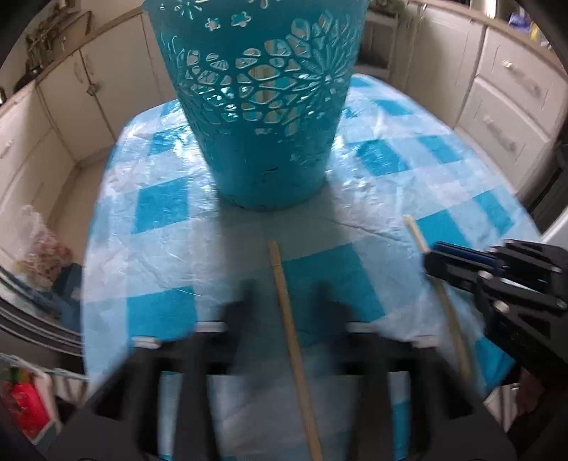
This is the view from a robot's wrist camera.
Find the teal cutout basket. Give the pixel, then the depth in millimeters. (263, 106), 91 mm
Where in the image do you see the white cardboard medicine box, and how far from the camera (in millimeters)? no white cardboard medicine box in this image
